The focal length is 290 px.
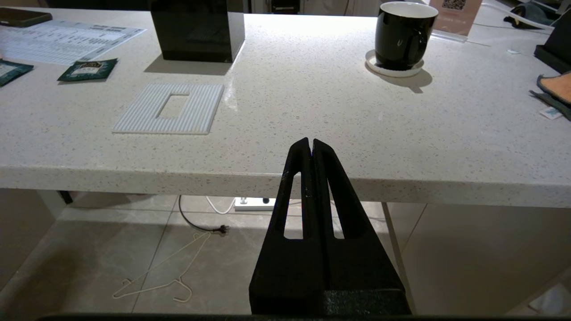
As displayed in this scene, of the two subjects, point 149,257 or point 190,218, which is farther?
point 190,218

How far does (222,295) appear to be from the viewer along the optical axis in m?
1.08

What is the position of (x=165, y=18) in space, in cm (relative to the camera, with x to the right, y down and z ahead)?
(-20.5, -25.2, 49.6)

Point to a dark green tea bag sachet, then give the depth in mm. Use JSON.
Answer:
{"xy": [88, 70], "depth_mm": 497}

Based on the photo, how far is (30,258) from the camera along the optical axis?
117.9 cm

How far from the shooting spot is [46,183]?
0.34 metres

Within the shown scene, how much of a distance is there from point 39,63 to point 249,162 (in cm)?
48.8

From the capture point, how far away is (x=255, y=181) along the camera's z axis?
332mm

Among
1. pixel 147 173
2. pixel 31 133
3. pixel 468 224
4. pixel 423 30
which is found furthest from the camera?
pixel 468 224

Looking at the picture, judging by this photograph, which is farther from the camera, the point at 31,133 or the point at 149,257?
the point at 149,257

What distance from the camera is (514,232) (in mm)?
576

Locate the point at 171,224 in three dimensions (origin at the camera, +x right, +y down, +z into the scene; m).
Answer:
(-0.509, 0.259, 1.302)

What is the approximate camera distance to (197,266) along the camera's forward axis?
45.73 inches

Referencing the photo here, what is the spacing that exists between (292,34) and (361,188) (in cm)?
47.0

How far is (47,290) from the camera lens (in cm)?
109.3

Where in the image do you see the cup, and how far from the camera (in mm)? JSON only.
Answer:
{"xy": [403, 33], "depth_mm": 463}

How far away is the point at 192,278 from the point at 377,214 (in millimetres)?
843

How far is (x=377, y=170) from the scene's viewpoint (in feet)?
1.10

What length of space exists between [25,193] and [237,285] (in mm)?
921
